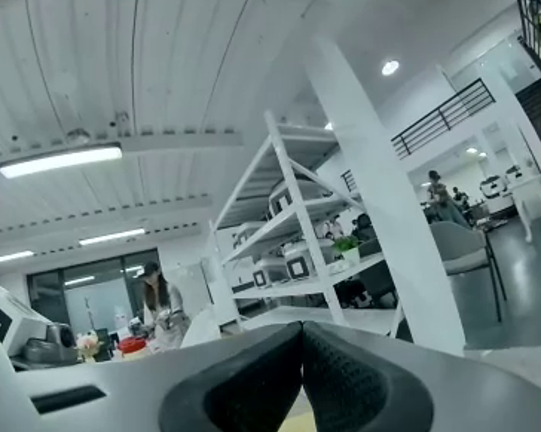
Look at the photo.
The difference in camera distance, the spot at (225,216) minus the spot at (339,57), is 0.9m.
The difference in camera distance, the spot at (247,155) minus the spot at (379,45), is -1.0m.
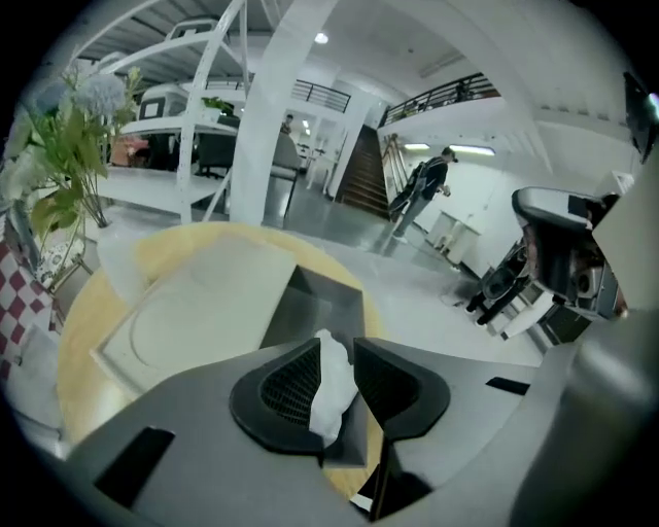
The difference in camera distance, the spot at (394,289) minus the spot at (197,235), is 1.4m.
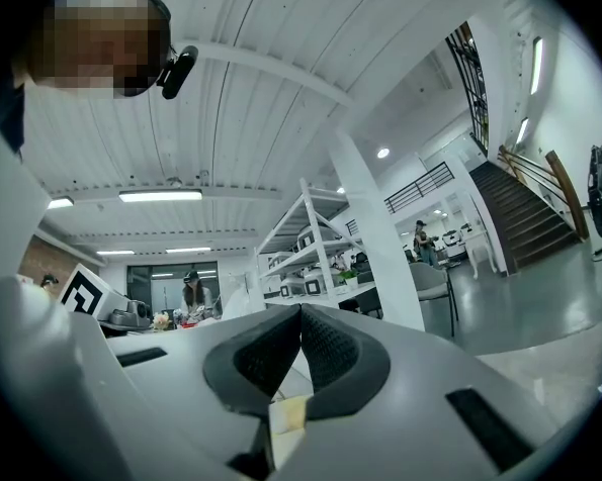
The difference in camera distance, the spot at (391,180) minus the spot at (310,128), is 4.4m.
